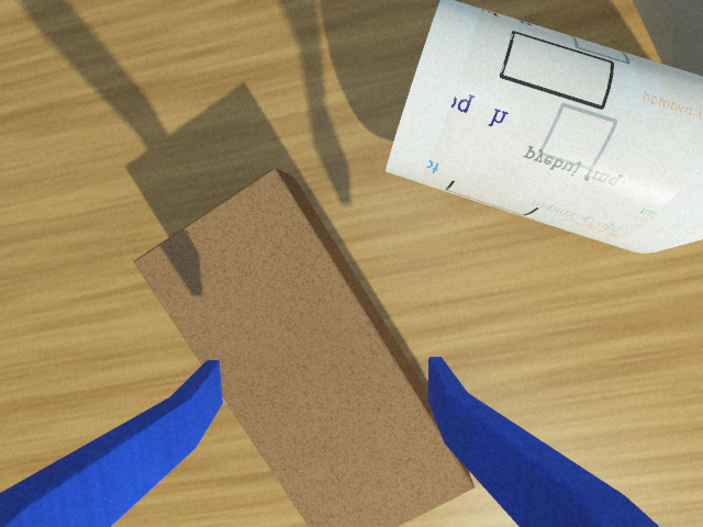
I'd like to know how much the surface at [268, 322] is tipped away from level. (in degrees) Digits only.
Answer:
0
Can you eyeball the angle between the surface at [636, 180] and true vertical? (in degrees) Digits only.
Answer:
63
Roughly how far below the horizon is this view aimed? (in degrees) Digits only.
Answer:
82
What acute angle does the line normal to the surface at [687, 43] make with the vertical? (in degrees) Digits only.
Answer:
90
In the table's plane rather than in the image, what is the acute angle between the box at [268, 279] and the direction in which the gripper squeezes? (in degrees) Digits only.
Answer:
59
